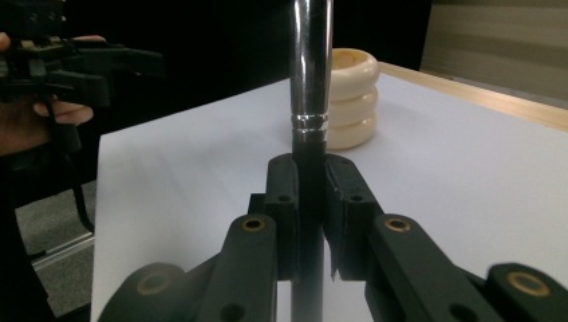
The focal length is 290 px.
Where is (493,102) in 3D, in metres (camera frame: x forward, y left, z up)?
(0.445, -0.323, 0.089)

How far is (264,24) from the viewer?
0.86 m

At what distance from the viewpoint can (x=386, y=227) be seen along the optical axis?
6.9cm

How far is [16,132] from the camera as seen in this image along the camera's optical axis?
280 millimetres

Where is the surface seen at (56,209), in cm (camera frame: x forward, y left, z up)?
(147.7, 116.0, -25.3)

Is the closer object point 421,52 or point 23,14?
point 23,14

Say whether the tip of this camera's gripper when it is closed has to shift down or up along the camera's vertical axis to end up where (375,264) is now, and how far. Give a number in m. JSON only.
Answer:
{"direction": "down", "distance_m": 0.019}

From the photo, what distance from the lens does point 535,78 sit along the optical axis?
1.21 meters

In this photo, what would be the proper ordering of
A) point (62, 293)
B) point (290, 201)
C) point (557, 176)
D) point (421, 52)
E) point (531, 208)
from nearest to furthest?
1. point (290, 201)
2. point (531, 208)
3. point (557, 176)
4. point (62, 293)
5. point (421, 52)

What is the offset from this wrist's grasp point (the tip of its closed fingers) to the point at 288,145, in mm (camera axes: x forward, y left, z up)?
(269, 2, 26)

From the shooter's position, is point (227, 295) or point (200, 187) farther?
point (200, 187)

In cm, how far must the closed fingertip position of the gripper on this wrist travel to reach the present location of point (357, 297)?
13.8

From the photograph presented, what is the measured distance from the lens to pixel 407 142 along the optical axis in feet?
1.15

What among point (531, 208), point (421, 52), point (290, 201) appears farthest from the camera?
point (421, 52)

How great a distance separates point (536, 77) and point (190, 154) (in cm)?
147.1

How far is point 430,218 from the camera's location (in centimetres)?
25.5

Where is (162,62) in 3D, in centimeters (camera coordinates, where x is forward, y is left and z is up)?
(31.2, 13.0, 10.5)

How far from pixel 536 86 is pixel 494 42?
0.26 metres

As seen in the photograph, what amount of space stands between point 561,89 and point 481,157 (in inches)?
49.84

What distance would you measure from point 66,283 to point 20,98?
113.3 centimetres

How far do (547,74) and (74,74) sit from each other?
158.3 centimetres

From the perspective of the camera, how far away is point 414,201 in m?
0.27

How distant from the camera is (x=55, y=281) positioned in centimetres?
110.7

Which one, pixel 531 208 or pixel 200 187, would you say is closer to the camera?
pixel 531 208

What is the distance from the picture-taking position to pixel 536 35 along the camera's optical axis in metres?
1.15

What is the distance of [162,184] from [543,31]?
4.905 ft

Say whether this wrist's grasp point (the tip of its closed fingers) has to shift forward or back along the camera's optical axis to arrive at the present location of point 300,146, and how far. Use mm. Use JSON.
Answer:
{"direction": "back", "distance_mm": 25}
